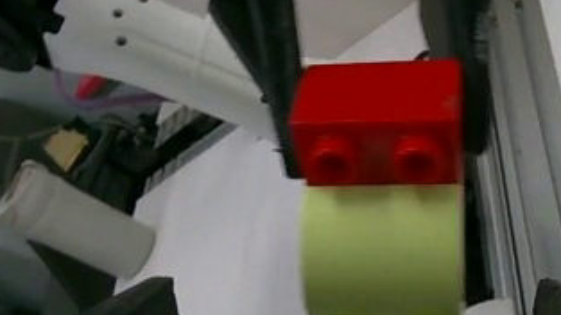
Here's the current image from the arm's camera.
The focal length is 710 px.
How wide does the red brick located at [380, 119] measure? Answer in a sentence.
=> The physical width of the red brick located at [380, 119] comes out to 3.2 cm.
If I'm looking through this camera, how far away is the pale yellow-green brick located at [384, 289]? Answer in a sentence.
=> From where the picture was taken, the pale yellow-green brick located at [384, 289] is about 13.9 cm away.
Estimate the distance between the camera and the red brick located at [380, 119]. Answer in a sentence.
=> The z-distance from the camera to the red brick located at [380, 119] is 13.1 cm.
